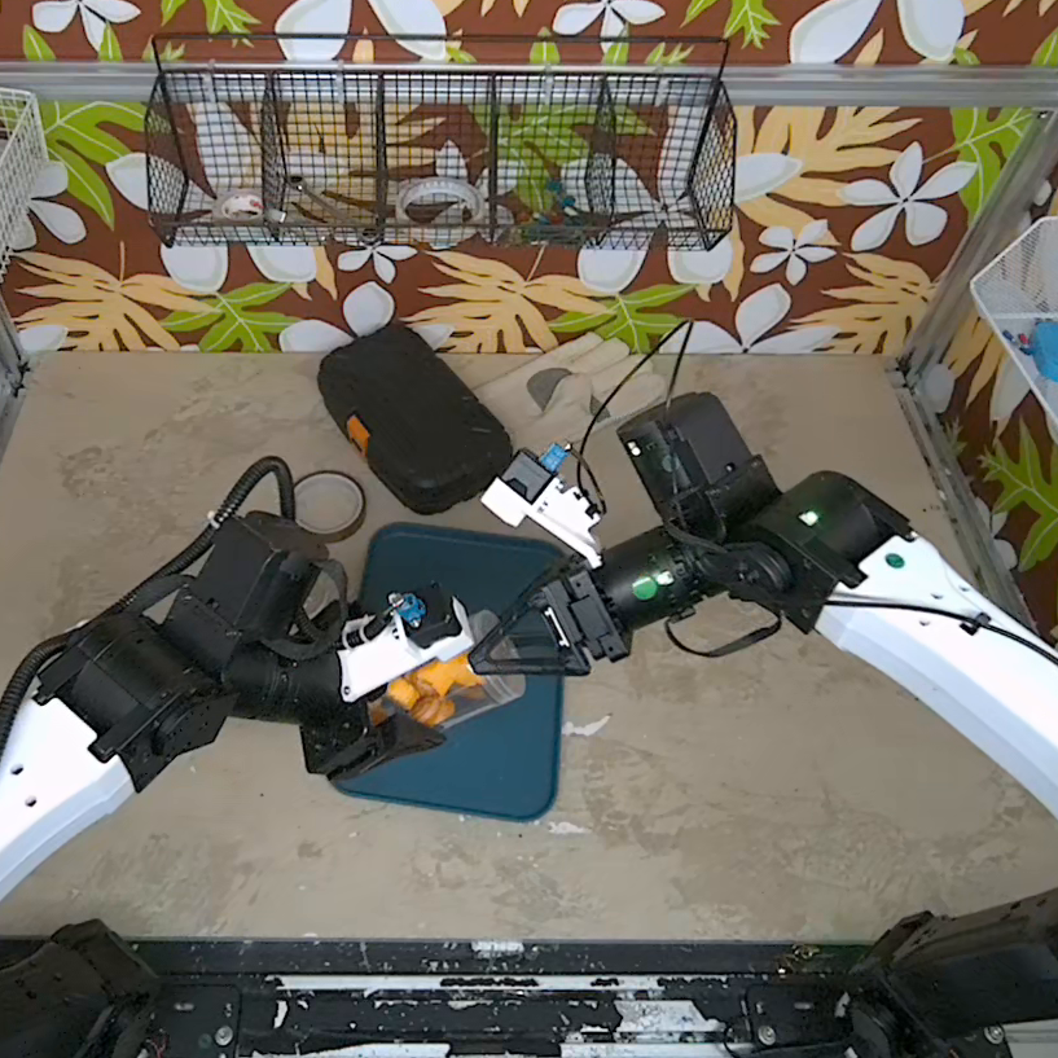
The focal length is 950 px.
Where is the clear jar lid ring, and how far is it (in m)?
(329, 501), 1.092 m
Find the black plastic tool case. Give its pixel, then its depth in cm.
(402, 405), 110.3 cm
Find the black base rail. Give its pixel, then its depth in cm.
(202, 1014), 76.5 cm
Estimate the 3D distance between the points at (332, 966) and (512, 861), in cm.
17.7
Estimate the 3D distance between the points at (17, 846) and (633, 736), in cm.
62.6
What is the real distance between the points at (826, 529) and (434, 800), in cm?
48.9
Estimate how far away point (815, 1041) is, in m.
0.751
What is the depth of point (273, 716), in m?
0.597
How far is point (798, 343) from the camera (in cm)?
126.1
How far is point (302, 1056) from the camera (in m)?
0.748
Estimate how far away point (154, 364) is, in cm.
124.7
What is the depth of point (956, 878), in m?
0.840
